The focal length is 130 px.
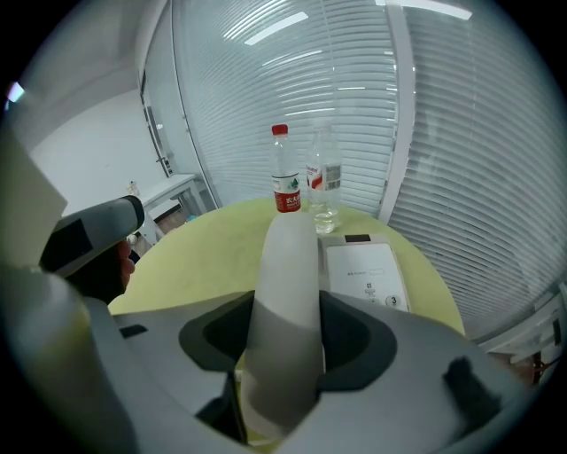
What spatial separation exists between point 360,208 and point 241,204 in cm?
41.5

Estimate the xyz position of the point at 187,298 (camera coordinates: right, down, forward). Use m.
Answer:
(-0.192, 0.142, 0.208)

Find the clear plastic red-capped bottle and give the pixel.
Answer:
[286,176]

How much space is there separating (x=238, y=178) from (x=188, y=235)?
0.446 m

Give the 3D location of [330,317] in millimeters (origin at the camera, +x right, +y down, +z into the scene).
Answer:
(29, 58, 73)

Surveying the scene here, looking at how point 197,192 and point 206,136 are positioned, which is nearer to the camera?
point 206,136

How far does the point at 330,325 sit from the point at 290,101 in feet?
1.670

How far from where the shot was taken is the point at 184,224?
1.393 ft

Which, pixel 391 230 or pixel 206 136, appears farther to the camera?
pixel 206 136

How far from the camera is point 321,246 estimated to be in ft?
0.607

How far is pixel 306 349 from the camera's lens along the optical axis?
6.6cm

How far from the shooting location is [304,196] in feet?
1.680

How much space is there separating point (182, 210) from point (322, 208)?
2972mm

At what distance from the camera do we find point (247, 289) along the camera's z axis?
0.714 feet

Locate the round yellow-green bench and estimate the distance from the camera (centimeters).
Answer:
[205,258], 28.7 centimeters

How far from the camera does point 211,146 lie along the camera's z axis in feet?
2.223

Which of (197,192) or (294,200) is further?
(197,192)

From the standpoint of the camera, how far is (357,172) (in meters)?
0.345

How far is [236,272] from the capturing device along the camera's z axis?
0.816 feet
